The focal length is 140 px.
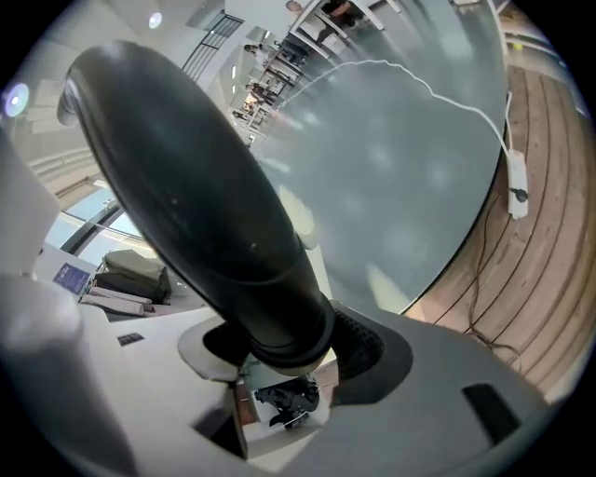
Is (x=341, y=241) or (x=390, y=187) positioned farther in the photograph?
(x=341, y=241)

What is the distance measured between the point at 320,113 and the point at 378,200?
103.6 cm

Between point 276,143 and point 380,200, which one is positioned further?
point 276,143

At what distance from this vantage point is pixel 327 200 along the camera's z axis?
672 mm

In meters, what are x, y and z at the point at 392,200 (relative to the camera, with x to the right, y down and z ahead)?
(0.333, -0.115, 0.418)

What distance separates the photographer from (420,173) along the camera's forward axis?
34.7 centimetres

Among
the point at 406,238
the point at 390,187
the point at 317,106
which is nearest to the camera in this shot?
the point at 406,238

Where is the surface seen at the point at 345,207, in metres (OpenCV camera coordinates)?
(0.214, -0.116, 0.577)

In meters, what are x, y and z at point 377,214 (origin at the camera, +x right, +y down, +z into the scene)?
(0.290, -0.069, 0.451)

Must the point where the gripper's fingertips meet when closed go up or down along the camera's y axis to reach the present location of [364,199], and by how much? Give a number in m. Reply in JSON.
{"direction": "up", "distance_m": 0.188}

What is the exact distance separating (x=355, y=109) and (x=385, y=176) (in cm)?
57.0

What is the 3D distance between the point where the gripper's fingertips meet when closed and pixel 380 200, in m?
0.50

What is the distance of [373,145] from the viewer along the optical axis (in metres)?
0.51

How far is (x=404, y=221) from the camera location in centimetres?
37.4

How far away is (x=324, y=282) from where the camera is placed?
56.9 centimetres

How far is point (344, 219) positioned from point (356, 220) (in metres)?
0.06

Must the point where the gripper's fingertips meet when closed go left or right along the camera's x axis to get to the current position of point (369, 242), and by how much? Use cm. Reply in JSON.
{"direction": "right", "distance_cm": 26.3}

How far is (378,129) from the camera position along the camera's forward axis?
19.70 inches

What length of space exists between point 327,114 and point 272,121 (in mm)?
2723

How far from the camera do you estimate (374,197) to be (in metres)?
0.47

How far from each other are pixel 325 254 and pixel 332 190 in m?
0.31

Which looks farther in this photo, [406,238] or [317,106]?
[317,106]

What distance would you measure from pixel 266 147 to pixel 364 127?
2.08 meters

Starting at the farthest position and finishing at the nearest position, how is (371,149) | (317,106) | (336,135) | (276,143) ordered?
(276,143) > (317,106) > (336,135) > (371,149)

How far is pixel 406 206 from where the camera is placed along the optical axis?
1.235 ft

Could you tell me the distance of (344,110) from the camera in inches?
28.57

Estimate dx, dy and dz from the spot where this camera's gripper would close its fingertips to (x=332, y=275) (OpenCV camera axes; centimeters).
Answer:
(15.9, 11.2, 43.5)
